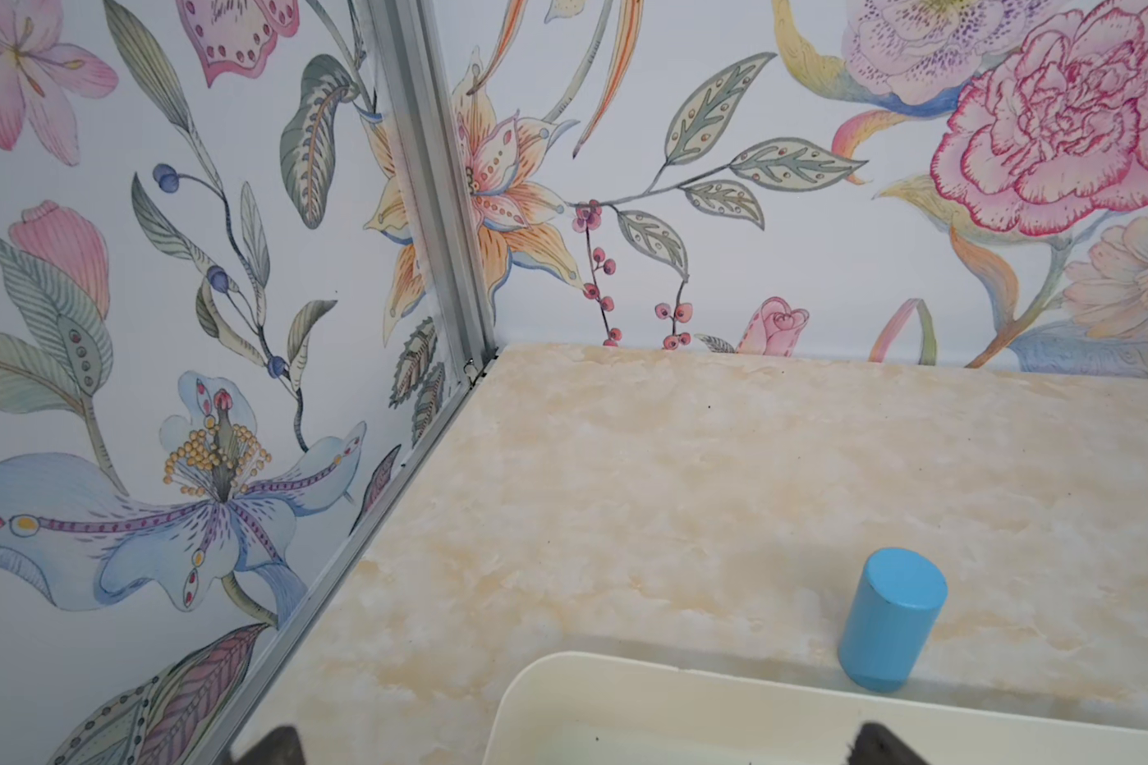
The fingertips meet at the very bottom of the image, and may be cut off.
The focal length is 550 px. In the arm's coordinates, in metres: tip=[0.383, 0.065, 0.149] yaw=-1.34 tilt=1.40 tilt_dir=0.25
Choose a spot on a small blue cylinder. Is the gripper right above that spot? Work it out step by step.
Small blue cylinder: pixel (894, 619)
Where the gripper would land: below the picture
Offset right in the picture ≈ 0.116 m
Offset up in the picture ≈ 0.090 m
Picture right, in the arm's axes = (cos(yaw), sin(yaw)) = (cos(-1.34), sin(-1.34)) = (0.229, -0.973)
Picture up, in the arm's axes = (-sin(yaw), cos(yaw)) = (0.973, 0.229)
Move = offset right × picture right + offset up × picture up = 0.116 × (0.229, -0.973) + 0.090 × (0.973, 0.229) = (0.114, -0.092) m
Goal = tip + move = (0.383, 0.065) + (0.114, -0.092) = (0.497, -0.027) m
Distance to move = √(0.114² + (-0.092)²) = 0.146 m
Lined up (within 0.02 m)? 0.146 ≥ 0.02, so no
